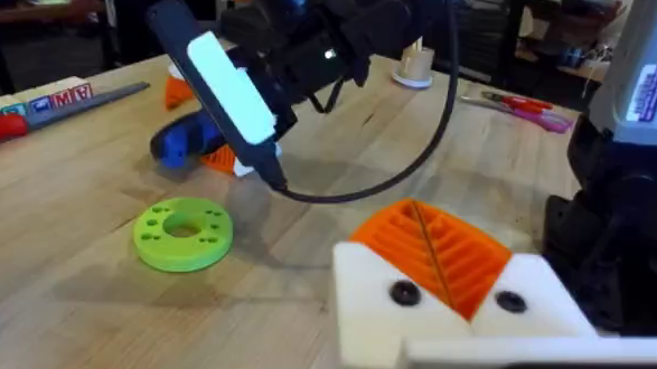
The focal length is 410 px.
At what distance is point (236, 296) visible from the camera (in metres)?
0.34

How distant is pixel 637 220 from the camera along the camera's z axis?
1.256 ft

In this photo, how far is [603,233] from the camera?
39.2 cm

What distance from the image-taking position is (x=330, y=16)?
1.188ft

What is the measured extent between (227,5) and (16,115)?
0.56m

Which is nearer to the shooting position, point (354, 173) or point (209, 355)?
point (209, 355)

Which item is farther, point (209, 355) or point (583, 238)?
point (583, 238)

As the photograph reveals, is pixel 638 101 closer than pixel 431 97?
Yes

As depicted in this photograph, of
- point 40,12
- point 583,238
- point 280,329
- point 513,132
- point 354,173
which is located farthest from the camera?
point 40,12

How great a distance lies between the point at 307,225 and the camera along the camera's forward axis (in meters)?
0.43

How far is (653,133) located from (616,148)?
1.05 inches

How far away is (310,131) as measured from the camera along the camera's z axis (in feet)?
2.00

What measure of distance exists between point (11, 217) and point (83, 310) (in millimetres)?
146

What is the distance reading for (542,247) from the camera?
0.46 metres

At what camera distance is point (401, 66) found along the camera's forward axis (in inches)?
32.63

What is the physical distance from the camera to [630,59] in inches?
13.21

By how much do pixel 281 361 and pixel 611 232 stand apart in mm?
322

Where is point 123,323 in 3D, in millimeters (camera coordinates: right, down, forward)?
(-157, 107, 306)

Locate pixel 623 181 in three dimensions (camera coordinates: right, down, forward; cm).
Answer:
(26.0, -0.2, 36.8)

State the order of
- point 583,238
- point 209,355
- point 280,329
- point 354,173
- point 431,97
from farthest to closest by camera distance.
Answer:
point 431,97 → point 354,173 → point 583,238 → point 280,329 → point 209,355

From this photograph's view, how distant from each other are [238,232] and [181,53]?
18.8cm

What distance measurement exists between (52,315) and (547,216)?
1.642 ft

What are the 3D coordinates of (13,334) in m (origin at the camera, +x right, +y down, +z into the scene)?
(-0.228, 0.109, 0.285)
